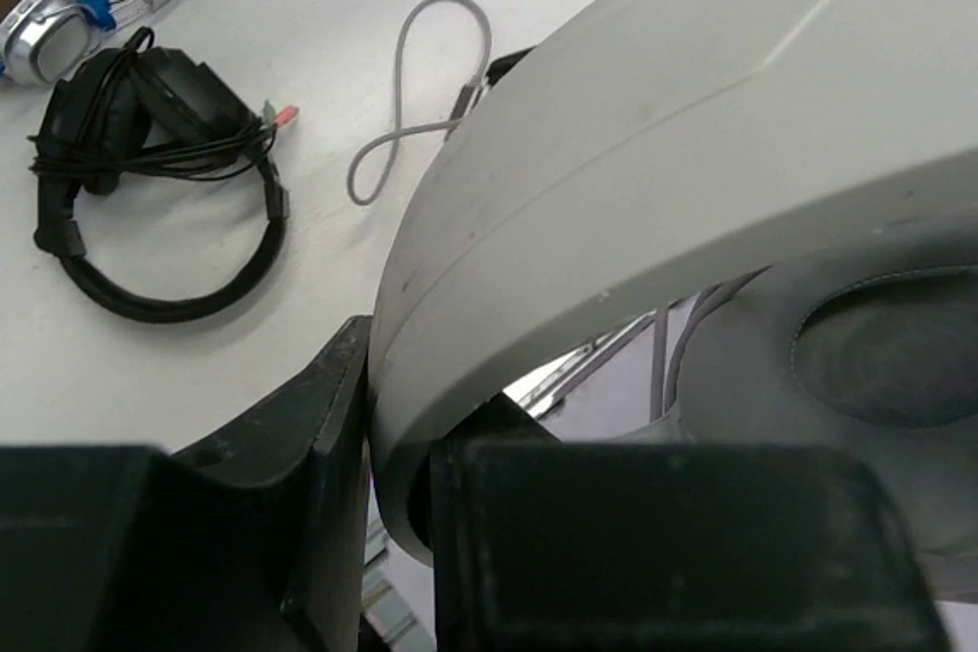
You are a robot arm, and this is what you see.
(1) i need the depth for the grey ear cup @ (852, 348)
Answer in a sentence.
Solution: I'd estimate 14.4cm.
(2) Ignore everything else; how wide is the headphones @ (129, 89)? Tell me briefly.
Solution: About 16.9cm, judging by the image.
(3) Where along the depth axis is the headphones @ (129, 89), counting from the camera? Answer in a sentence.
Solution: It's about 41.5cm away.
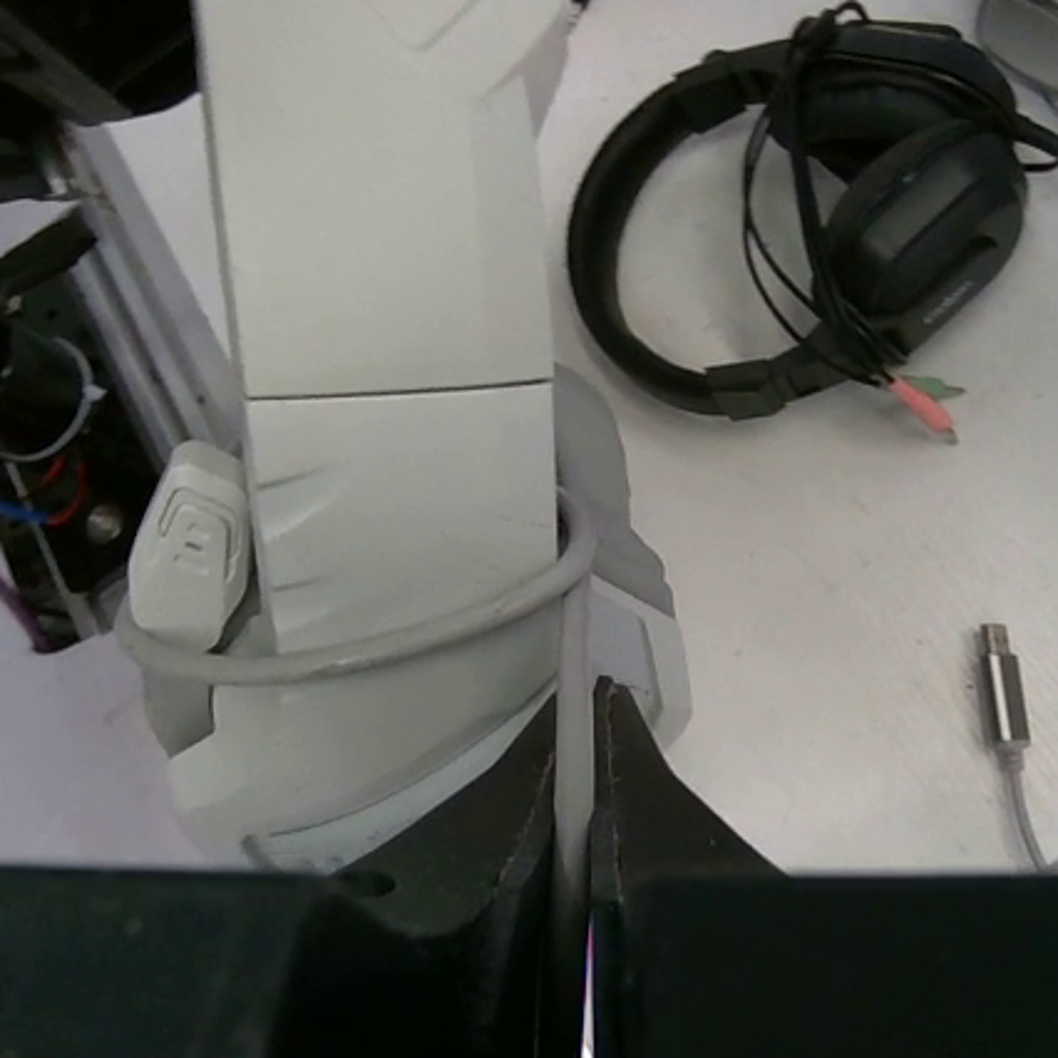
(4) i need the depth for the headphones @ (895, 105)
Answer in a sentence.
Solution: I'd estimate 34.3cm.
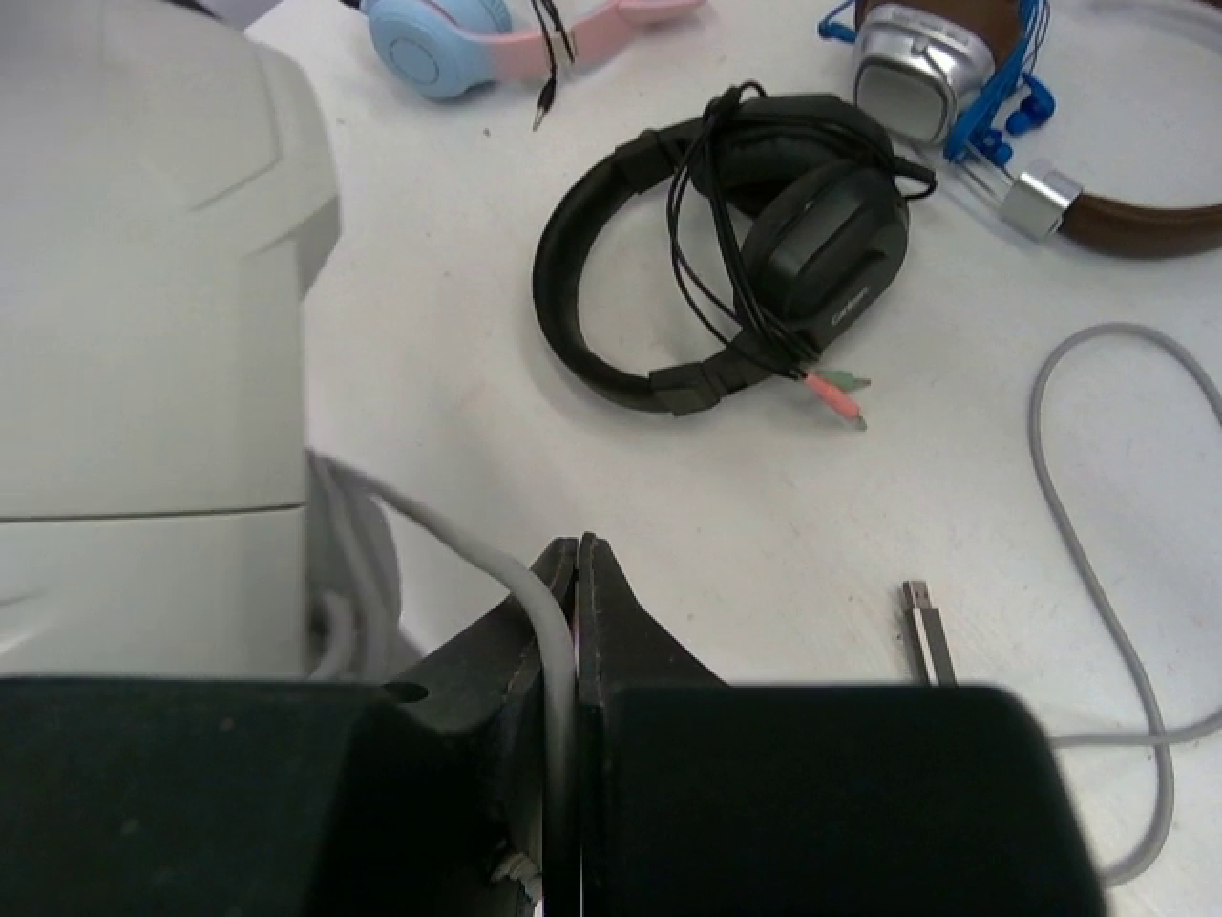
(5) i need the depth for the headphones @ (804, 163)
Answer in a sentence.
Solution: I'd estimate 32.2cm.
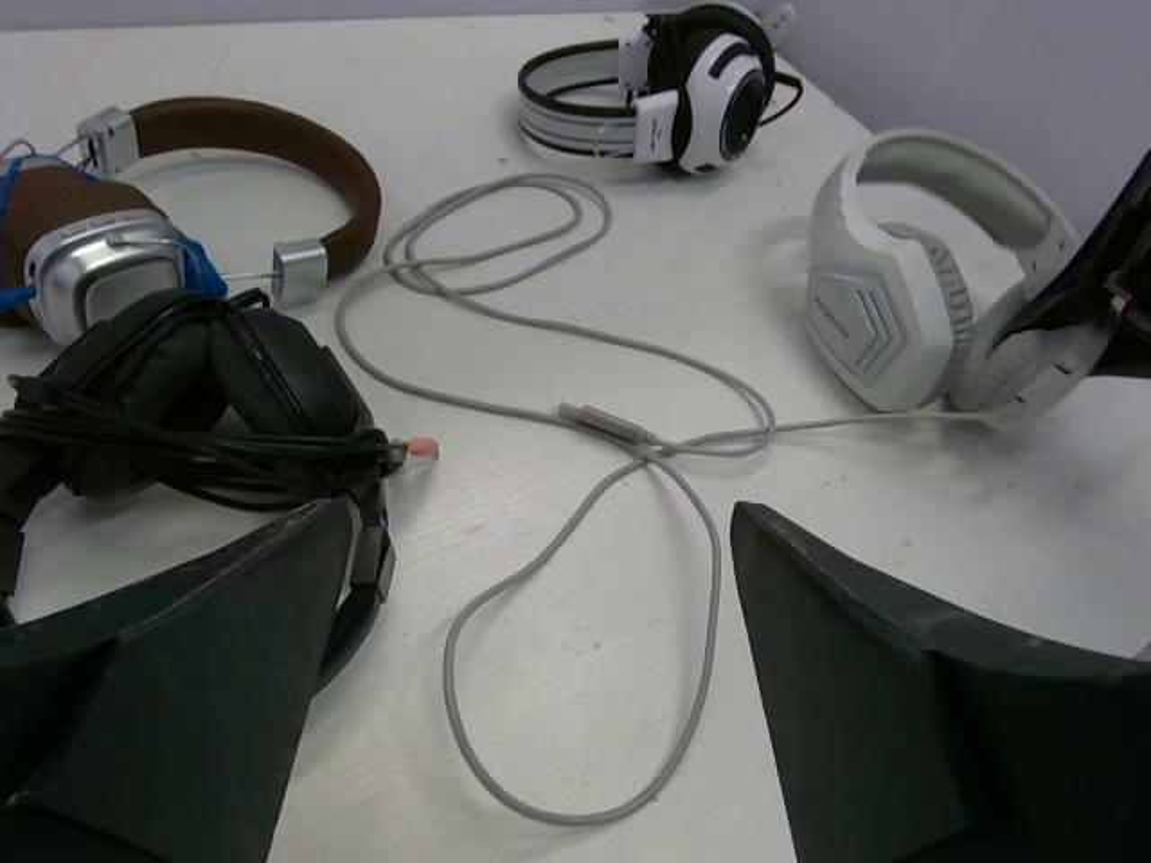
(6) i need the depth for the cat-ear headphones @ (892, 324)
Answer in a sentence.
Solution: I'd estimate 40.5cm.
